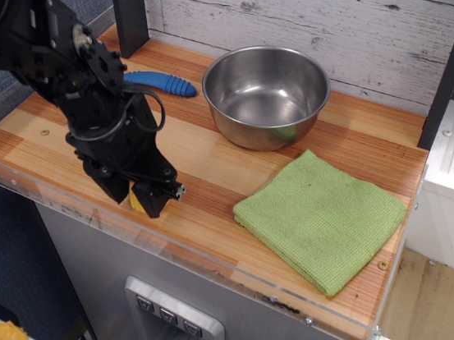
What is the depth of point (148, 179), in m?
0.362
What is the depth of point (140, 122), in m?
0.356
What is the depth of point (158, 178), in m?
0.348
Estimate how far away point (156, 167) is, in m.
0.354
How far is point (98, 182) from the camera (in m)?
0.400
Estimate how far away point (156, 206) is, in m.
0.380
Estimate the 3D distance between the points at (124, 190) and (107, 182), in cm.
2.7
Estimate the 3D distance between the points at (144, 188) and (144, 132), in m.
0.041
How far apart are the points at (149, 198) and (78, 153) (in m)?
0.077
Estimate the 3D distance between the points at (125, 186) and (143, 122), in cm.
8.5
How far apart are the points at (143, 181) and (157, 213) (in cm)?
3.7
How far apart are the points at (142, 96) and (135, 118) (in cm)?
1.6
